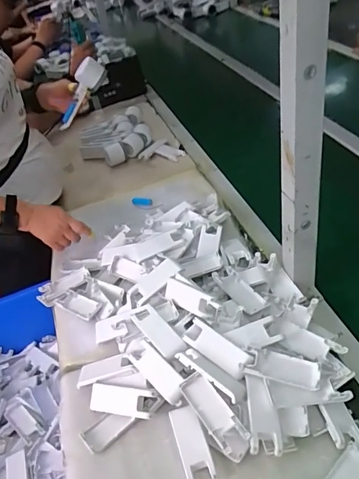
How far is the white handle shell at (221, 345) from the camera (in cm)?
60.2
